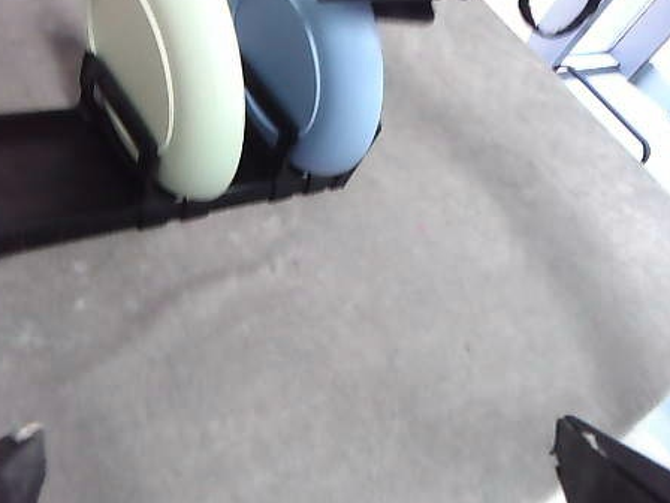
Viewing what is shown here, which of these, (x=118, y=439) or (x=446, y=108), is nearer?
(x=118, y=439)

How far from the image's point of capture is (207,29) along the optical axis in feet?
1.241

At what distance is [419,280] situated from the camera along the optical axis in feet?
2.014

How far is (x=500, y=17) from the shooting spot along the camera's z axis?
107.9cm

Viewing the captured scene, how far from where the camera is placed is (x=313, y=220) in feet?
1.968

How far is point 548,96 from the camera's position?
3.192 feet

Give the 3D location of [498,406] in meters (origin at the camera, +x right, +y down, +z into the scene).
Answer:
(0.134, 0.127, 0.559)

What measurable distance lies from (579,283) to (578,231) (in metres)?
0.088

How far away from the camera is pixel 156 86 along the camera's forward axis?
42.5 centimetres

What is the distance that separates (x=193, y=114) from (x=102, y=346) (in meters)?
0.159

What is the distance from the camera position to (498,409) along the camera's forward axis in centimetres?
55.7

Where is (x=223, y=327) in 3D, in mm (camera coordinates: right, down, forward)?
(-80, 54, 482)

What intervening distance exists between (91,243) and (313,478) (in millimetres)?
225

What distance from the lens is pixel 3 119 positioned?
0.488 m

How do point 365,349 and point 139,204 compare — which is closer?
point 139,204

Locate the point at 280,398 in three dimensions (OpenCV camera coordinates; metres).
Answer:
(-0.038, 0.102, 0.464)

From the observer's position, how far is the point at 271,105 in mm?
561

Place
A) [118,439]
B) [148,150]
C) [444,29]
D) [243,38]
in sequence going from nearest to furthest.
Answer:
[118,439], [148,150], [243,38], [444,29]

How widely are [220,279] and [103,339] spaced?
0.346 ft

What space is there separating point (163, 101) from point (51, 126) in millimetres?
142

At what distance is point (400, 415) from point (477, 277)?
0.200 metres

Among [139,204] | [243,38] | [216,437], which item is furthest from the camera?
[243,38]

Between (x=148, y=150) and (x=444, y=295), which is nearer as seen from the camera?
(x=148, y=150)
